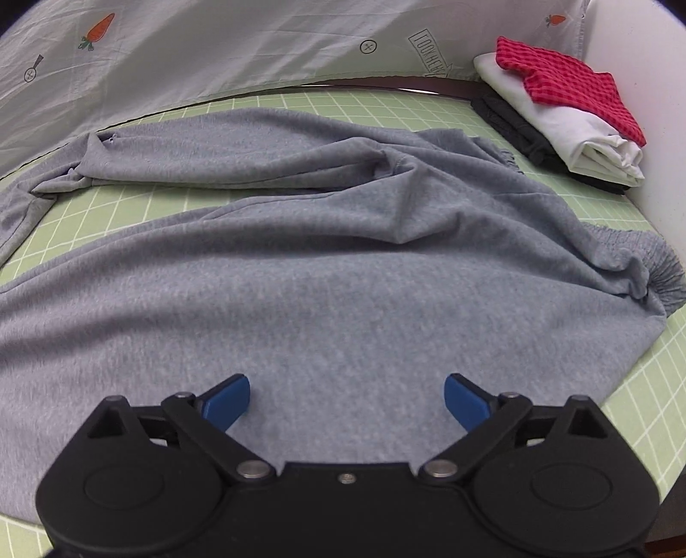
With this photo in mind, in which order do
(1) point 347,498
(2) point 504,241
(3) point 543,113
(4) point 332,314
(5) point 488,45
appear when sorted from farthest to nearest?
(5) point 488,45, (3) point 543,113, (2) point 504,241, (4) point 332,314, (1) point 347,498

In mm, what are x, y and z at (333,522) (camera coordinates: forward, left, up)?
(42, 3, -36)

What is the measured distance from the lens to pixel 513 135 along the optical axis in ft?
1.313

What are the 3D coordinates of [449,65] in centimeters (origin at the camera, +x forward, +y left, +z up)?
(45.7, -18.7, 43.4)

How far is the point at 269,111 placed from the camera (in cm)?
31.3

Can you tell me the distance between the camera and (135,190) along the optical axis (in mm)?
248

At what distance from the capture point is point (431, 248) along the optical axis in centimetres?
21.9

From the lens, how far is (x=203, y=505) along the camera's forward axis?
4.2cm

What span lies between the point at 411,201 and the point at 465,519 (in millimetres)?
209

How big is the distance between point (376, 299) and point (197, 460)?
0.146 metres

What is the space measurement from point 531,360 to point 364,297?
0.116 metres

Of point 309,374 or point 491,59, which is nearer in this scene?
point 309,374

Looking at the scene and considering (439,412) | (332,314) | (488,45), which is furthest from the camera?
(488,45)

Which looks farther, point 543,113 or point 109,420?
point 543,113

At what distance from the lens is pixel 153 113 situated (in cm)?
37.0

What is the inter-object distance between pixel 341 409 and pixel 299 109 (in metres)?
0.405

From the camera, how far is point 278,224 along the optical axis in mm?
197

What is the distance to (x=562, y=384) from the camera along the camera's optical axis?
17.2 cm

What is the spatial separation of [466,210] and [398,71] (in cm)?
40.3

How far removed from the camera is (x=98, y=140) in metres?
0.256

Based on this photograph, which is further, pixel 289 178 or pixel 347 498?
pixel 289 178

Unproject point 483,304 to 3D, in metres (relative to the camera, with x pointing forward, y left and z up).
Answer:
(0.193, -0.087, -0.004)

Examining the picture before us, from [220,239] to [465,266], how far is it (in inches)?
6.57
